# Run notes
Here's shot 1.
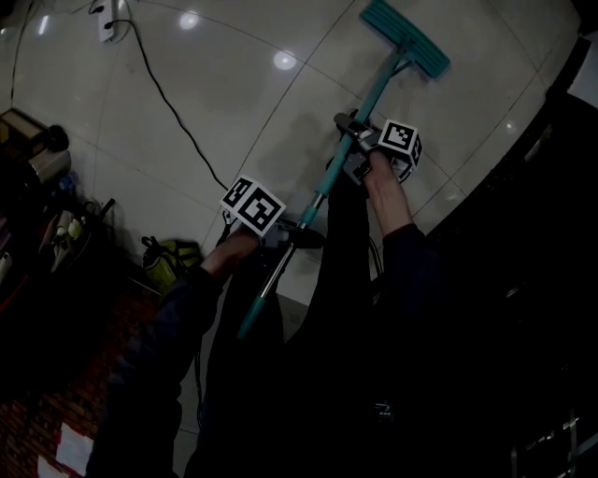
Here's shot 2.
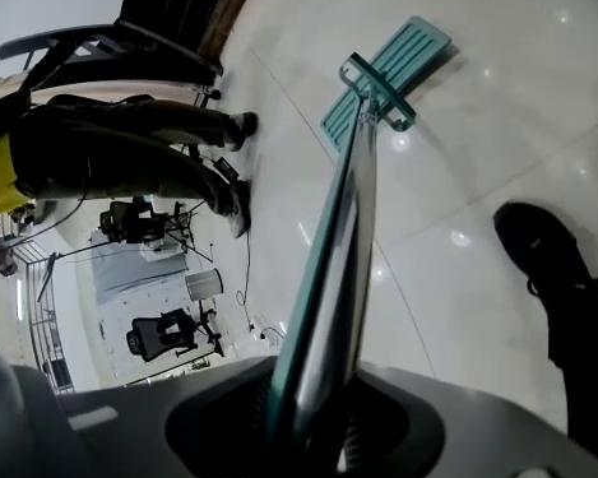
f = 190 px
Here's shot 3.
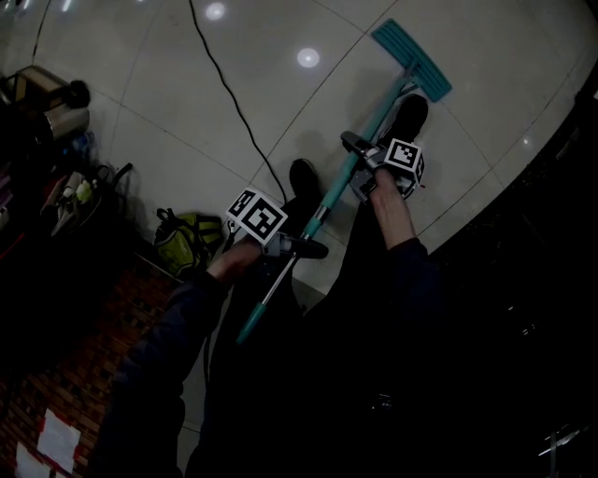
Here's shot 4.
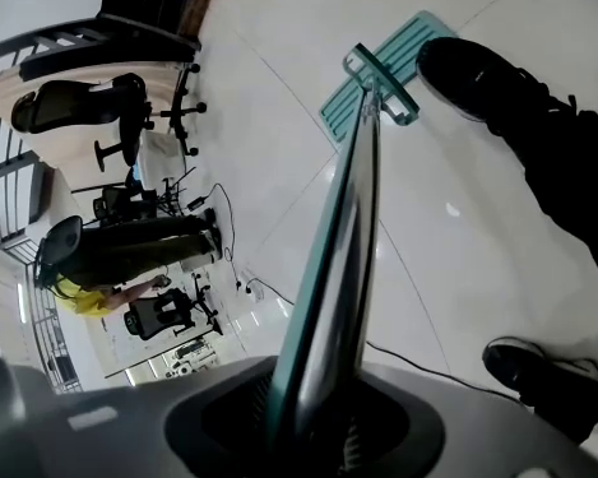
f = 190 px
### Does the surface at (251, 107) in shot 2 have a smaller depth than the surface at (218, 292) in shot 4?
yes

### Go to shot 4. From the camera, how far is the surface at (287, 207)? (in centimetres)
62.9

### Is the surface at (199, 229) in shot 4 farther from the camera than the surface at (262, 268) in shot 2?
yes

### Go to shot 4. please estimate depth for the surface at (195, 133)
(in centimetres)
119.5

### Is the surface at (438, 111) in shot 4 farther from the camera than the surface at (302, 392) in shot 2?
yes

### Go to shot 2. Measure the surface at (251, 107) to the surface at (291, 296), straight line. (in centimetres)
82.8

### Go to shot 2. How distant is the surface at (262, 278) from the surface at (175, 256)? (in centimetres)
286.8

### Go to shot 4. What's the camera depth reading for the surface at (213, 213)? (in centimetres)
120.9

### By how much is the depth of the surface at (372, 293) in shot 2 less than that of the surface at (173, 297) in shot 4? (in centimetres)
143.3

